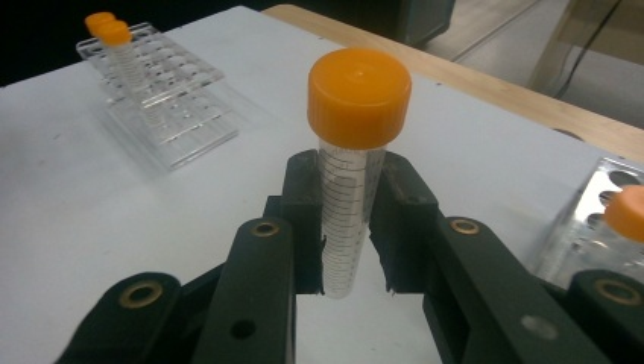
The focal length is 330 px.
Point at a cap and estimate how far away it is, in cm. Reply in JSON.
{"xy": [113, 31], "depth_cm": 24.8}
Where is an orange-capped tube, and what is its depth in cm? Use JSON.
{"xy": [359, 79], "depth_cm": 6.3}
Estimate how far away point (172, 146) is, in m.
0.33
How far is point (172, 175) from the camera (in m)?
0.31
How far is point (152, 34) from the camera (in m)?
0.36
